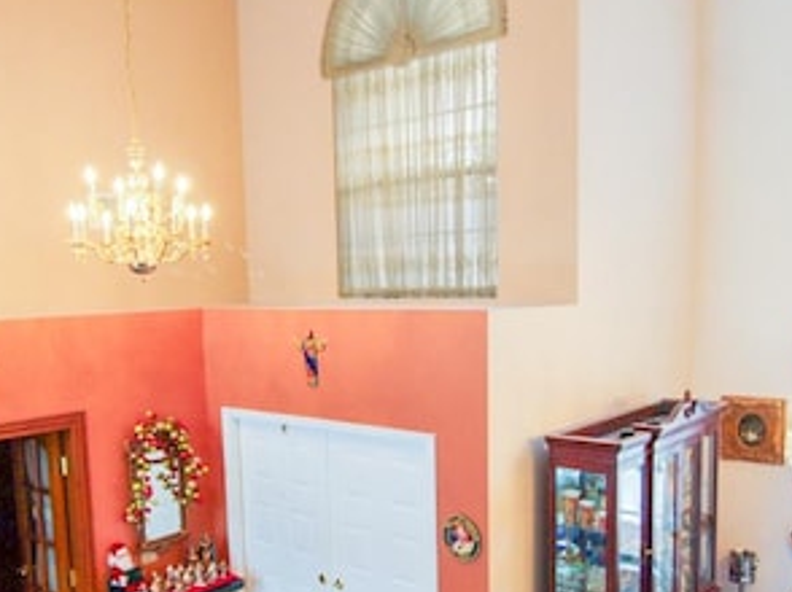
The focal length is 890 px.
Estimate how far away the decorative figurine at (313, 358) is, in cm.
611.3
